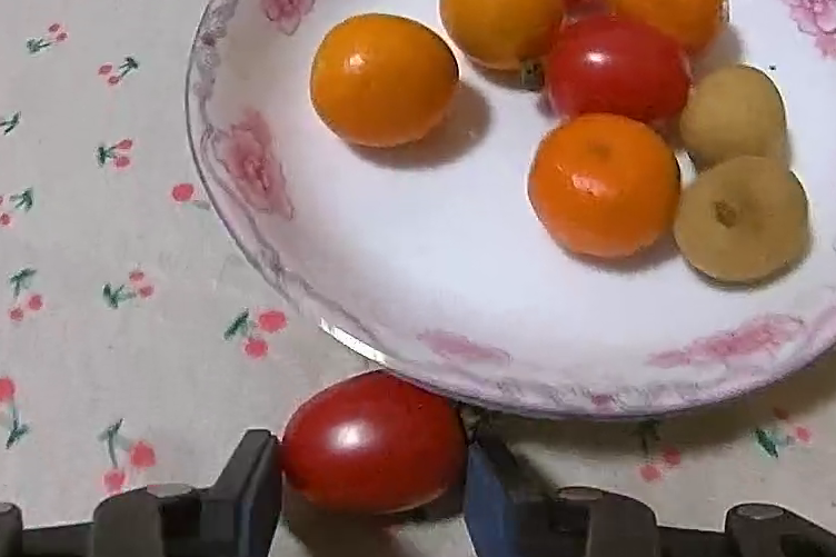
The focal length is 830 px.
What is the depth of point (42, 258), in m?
0.21
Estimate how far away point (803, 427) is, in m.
0.17
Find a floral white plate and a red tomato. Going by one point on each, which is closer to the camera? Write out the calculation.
Floral white plate: at (418, 254), depth ≈ 19.5 cm
Red tomato: at (375, 444), depth ≈ 13.7 cm
Comparison: 13.7 < 19.5
Closer: red tomato
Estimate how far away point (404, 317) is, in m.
0.17
